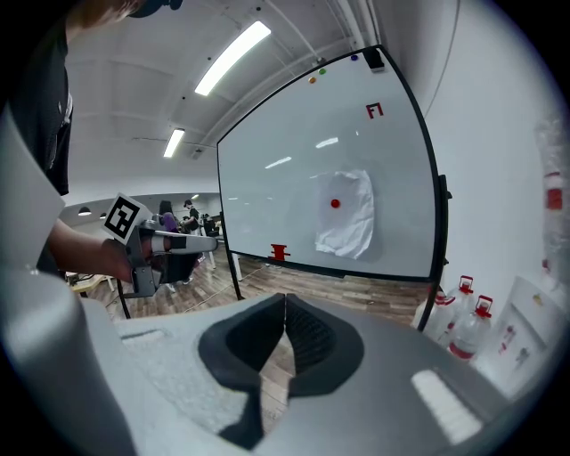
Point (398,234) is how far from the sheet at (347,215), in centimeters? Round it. approximately 18 centimeters
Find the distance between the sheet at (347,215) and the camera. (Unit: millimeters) approximately 444 millimeters
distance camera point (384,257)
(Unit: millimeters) approximately 389 millimeters
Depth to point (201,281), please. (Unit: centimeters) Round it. approximately 225 centimeters
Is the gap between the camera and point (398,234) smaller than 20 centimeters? no
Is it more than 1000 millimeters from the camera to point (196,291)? yes
